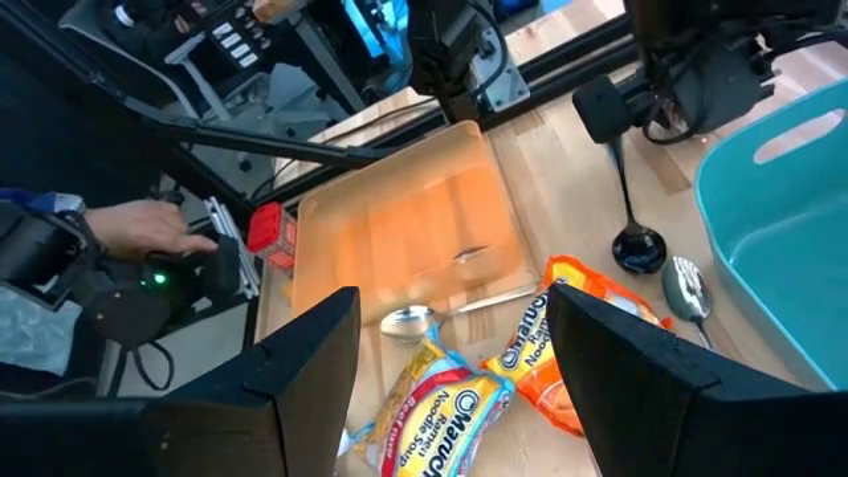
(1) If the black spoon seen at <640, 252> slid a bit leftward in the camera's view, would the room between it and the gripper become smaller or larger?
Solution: smaller
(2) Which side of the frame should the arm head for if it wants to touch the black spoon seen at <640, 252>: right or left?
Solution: right
